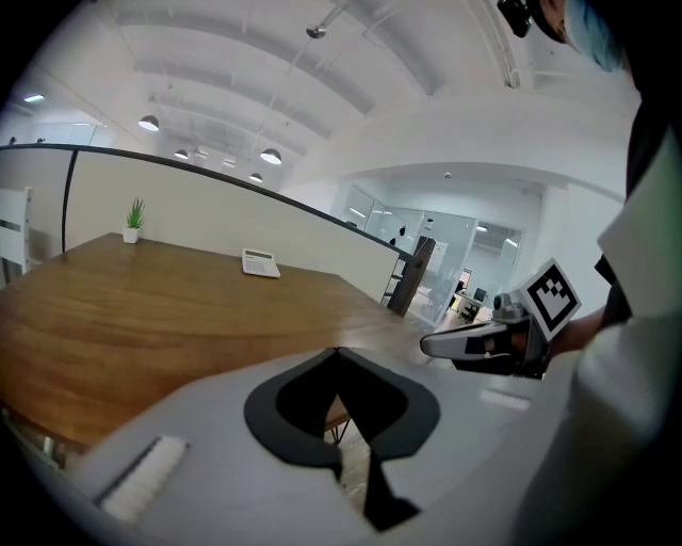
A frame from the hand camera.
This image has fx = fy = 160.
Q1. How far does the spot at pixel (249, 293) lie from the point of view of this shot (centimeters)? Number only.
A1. 34.4

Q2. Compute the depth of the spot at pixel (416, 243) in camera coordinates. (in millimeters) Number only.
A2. 3595

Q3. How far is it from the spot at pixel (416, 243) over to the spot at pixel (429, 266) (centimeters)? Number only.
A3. 65.4

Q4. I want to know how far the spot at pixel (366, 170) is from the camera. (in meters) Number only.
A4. 2.376

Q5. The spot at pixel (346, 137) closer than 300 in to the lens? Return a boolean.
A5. true

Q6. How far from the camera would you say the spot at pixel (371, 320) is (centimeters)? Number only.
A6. 44.6

